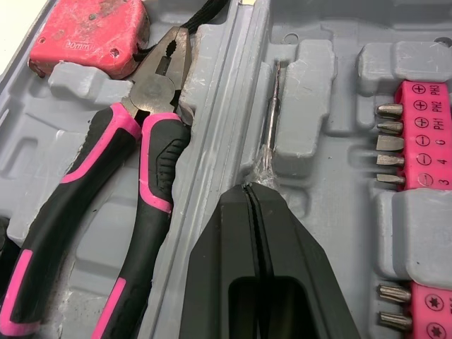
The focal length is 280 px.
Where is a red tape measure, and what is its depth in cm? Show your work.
Location: (91, 35)
Edges: (36, 39), (147, 39)
Apparent span = 147 − 36 = 111 px
Physical span ≈ 6.2 cm
Distance from the camera = focal length × physical span ÷ apparent span = 280 × 6.2 ÷ 111 = 15.6 cm
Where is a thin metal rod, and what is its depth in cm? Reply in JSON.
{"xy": [271, 112], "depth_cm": 12.0}
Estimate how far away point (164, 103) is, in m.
0.129
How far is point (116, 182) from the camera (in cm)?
12.5
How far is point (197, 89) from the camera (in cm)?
13.0
